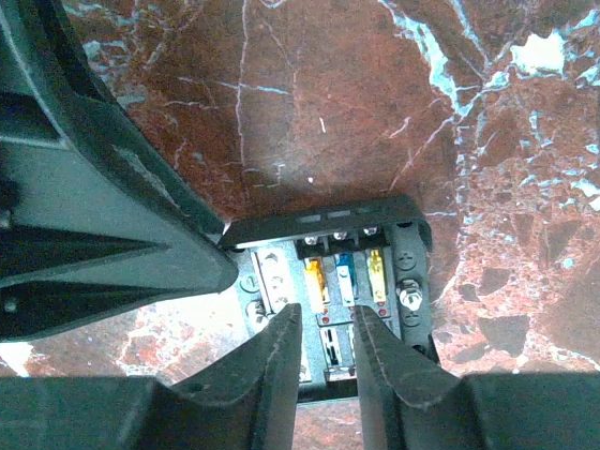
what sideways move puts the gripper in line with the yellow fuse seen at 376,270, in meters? 0.024 m right
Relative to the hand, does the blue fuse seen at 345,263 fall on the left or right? right
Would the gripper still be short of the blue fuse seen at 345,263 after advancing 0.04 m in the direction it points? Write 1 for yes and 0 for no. 0
